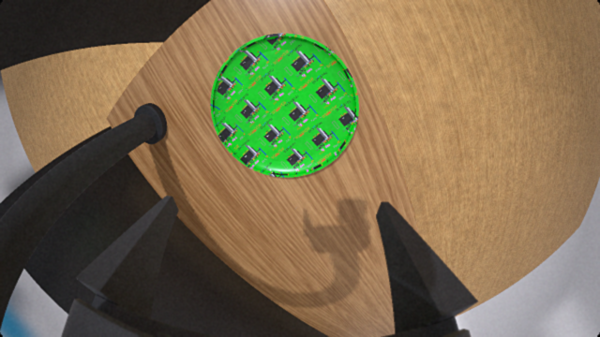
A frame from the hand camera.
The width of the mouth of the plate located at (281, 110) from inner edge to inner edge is 25cm.
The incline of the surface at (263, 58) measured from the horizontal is 1°.
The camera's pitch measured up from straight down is 29°.
